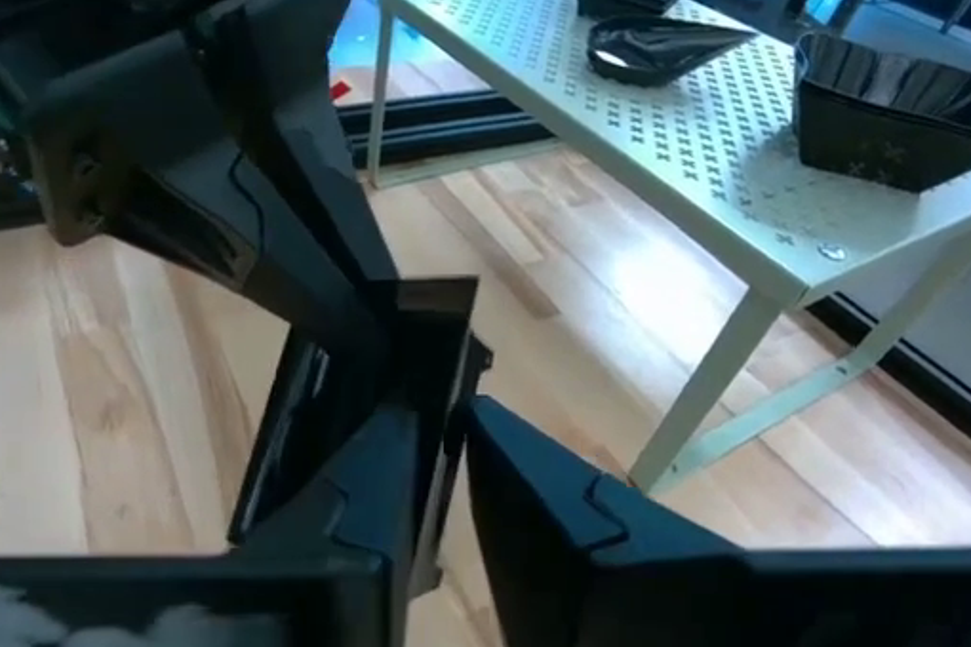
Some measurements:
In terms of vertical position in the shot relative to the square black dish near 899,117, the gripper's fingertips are further down.
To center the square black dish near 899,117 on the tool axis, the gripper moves 19.5 cm to the right and 4.7 cm up.
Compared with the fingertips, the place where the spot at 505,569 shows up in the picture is lower.
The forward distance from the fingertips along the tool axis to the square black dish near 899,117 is 16.8 cm.
